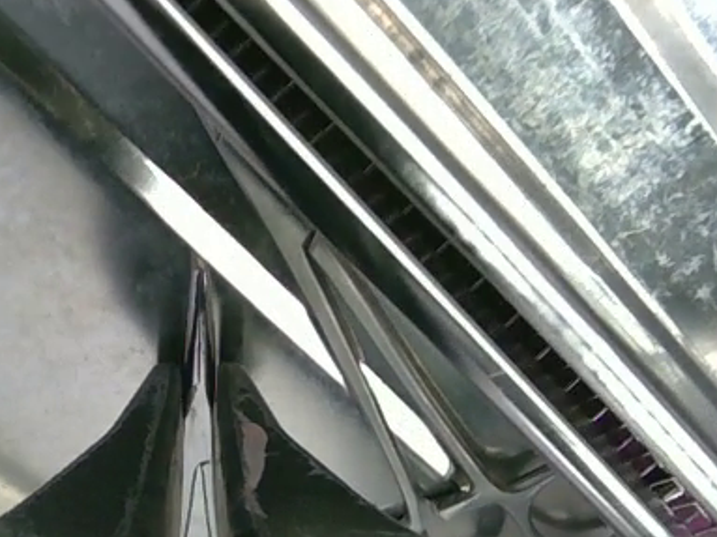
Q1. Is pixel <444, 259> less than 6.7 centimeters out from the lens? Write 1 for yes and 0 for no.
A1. 0

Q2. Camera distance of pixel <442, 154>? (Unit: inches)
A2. 5.0 inches

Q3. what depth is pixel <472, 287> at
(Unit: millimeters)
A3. 137 millimeters

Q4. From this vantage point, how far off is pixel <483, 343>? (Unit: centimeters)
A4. 13.9 centimeters

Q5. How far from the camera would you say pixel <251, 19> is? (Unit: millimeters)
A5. 113 millimeters

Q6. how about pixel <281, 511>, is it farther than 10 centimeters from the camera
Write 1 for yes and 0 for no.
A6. 0

